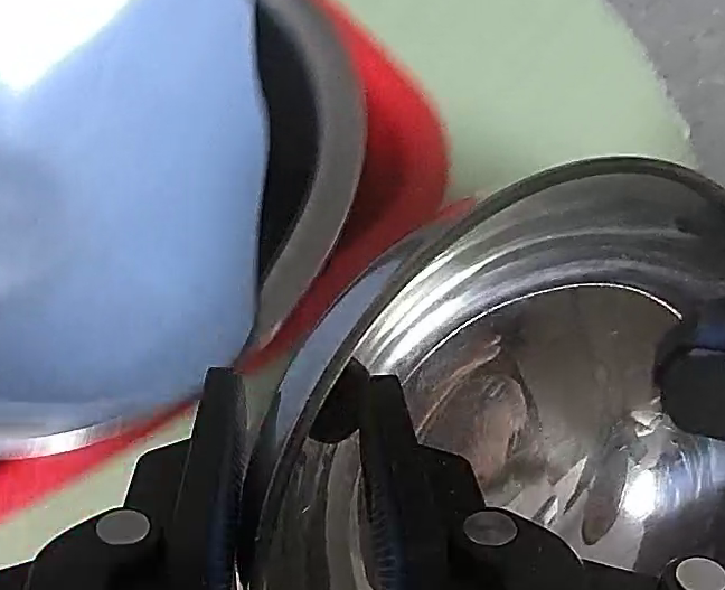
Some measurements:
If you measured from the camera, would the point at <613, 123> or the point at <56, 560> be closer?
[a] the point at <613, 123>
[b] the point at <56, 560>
b
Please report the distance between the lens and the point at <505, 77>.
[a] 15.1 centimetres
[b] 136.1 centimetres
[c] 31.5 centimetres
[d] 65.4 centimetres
c
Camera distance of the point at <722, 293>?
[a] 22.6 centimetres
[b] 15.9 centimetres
b
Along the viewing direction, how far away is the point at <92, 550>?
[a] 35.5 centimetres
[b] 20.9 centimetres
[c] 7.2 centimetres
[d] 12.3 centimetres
c
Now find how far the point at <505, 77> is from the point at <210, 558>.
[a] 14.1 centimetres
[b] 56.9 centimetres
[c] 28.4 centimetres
c
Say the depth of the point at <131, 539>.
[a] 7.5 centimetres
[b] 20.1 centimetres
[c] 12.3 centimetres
a
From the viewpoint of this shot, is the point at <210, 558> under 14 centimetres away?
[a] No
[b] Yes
b
